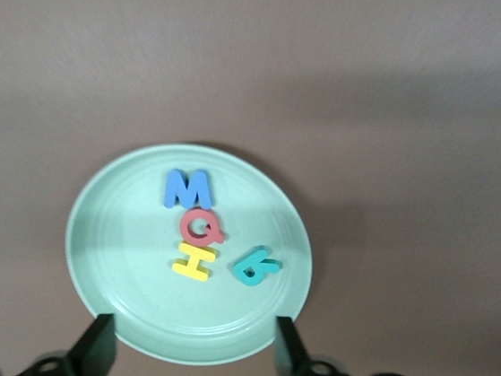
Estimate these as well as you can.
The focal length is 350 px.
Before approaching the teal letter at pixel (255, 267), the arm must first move 0.042 metres right and 0.002 metres up.
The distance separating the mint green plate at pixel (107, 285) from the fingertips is 0.173 metres.
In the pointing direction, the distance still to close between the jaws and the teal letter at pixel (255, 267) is 0.127 metres.
